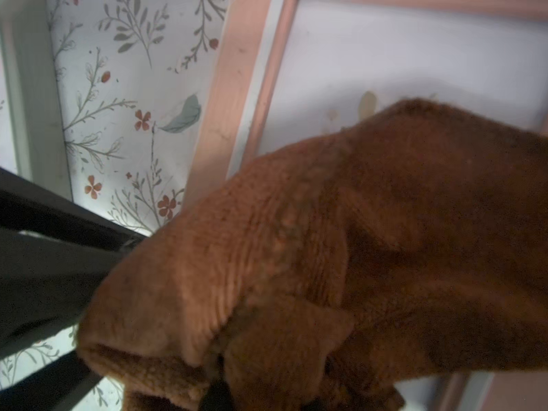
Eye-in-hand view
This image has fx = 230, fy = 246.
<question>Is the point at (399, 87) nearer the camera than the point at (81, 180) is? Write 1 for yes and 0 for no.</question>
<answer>1</answer>
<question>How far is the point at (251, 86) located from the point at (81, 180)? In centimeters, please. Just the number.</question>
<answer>12.7</answer>
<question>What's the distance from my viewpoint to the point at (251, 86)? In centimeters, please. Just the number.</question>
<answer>11.2</answer>
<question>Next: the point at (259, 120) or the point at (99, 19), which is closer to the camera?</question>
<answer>point at (259, 120)</answer>
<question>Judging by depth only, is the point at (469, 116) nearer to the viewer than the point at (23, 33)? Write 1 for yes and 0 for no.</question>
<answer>1</answer>
